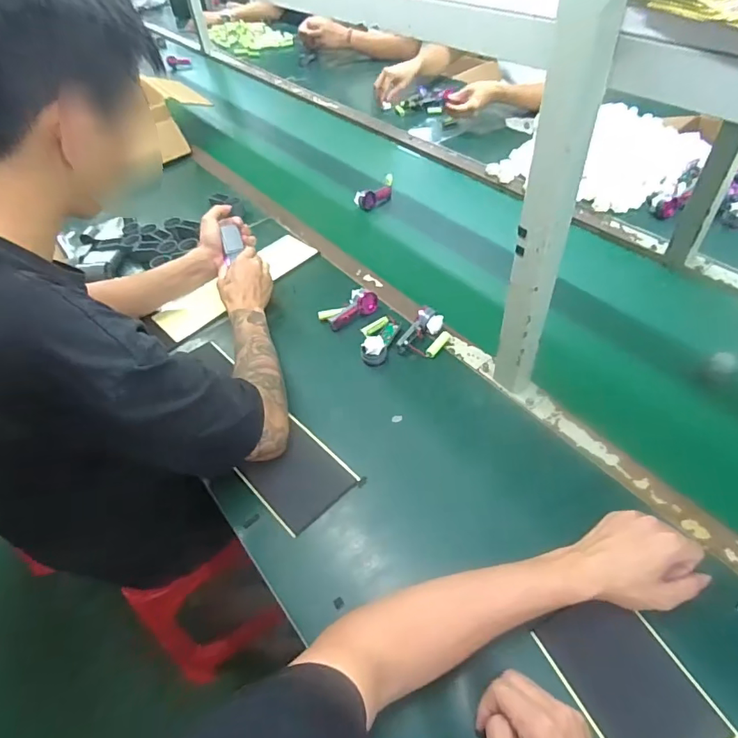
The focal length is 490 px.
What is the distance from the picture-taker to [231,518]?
626mm

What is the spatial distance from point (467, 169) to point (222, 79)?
1.23 meters

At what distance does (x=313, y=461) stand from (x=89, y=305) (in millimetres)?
328

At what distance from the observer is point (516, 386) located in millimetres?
689

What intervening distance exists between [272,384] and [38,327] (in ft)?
0.90

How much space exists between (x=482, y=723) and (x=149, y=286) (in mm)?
791

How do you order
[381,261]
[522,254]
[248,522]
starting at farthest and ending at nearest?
[381,261]
[248,522]
[522,254]

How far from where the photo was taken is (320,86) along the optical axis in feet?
6.62

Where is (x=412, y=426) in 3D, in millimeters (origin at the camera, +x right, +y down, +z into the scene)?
(62, 82, 690)

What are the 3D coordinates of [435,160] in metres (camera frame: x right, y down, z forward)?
(0.168, -0.531, 1.242)

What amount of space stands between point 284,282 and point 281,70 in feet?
4.99

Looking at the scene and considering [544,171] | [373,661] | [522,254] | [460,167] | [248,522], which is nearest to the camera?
[373,661]

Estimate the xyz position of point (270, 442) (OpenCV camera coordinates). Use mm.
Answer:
(-125, 92, 617)

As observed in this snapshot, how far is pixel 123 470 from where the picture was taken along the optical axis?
67.3cm

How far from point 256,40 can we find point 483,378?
2063 millimetres

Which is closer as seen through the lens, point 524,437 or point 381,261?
point 524,437

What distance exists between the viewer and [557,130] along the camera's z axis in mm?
442

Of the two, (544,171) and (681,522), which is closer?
(544,171)

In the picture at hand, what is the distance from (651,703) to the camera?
446 millimetres

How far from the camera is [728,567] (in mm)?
526

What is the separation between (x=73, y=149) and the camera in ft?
1.61

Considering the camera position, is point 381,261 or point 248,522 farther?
point 381,261

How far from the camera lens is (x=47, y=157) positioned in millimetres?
486
